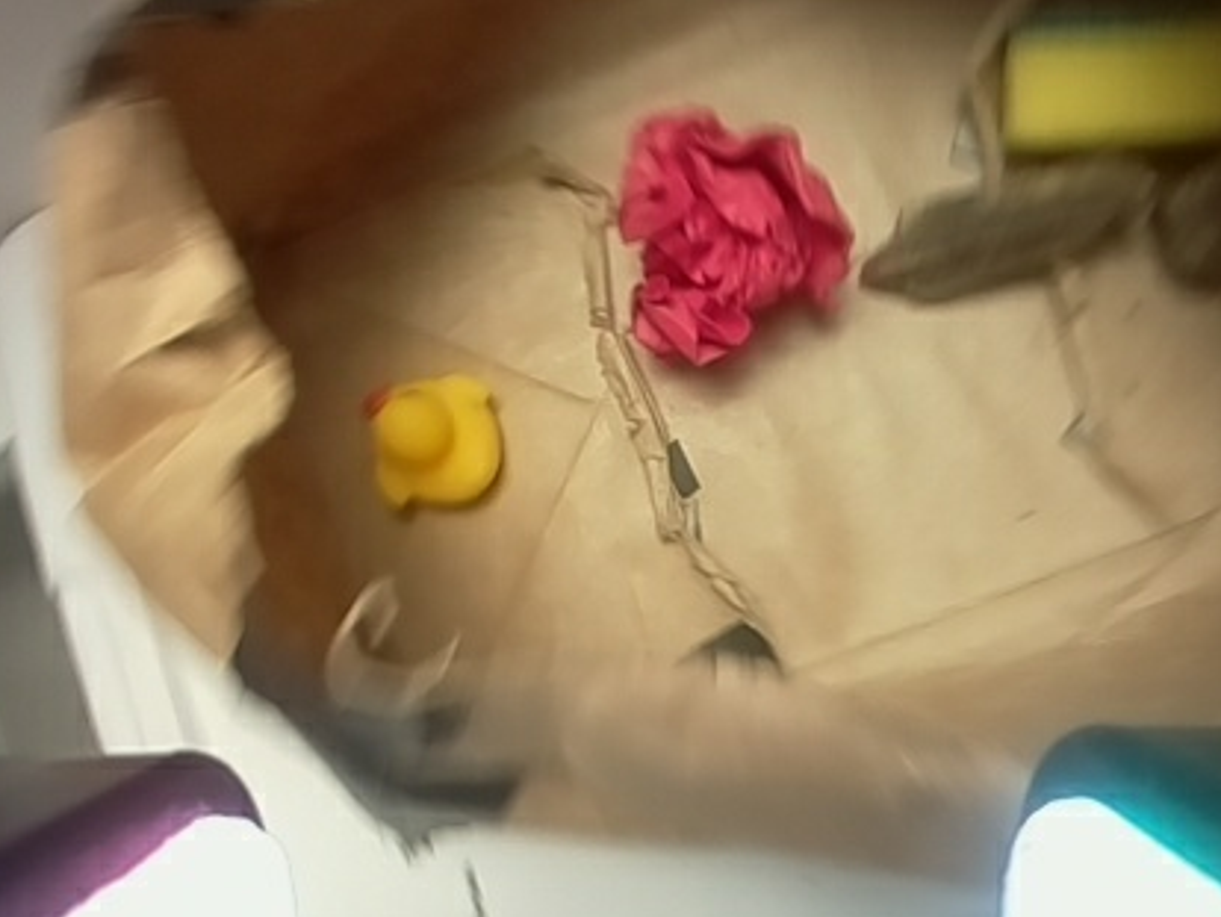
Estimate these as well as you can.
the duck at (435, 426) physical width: 3.2 cm.
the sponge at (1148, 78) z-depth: 21.0 cm.
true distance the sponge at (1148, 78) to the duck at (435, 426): 18.1 cm.
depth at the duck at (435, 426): 23.3 cm.
